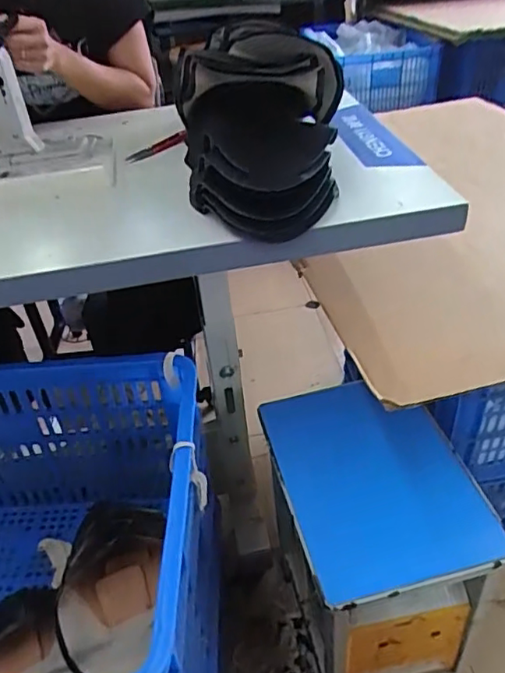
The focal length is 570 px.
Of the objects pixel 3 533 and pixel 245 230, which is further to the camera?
pixel 3 533

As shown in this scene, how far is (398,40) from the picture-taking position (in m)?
1.98

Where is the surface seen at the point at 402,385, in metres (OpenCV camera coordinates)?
(0.219, 0.071, 0.834)

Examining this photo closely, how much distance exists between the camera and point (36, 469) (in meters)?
0.92

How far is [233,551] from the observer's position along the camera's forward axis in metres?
1.11

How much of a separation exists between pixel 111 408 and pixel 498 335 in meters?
0.58

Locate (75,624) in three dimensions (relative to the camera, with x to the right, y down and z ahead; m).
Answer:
(-0.228, 0.370, 0.733)

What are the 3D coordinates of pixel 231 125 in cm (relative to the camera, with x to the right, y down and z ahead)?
(-2.9, -29.7, 80.1)

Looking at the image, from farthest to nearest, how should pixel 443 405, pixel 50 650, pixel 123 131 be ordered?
pixel 123 131
pixel 443 405
pixel 50 650

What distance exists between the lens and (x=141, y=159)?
78.7cm

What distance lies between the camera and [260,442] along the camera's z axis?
4.538 feet

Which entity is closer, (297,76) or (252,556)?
(297,76)

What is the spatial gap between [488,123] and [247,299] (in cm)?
79.0

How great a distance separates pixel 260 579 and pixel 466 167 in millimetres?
920

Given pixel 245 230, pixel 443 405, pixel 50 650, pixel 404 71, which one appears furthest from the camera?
pixel 404 71

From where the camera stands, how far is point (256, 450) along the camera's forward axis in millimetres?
1367

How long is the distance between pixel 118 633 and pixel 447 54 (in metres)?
1.83

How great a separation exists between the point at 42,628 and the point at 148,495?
0.865 feet

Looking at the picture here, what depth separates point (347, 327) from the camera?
2.718ft

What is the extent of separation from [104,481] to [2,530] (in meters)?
0.17

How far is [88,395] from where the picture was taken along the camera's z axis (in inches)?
31.00

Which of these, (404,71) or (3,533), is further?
(404,71)

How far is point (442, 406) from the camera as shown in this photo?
0.85 metres
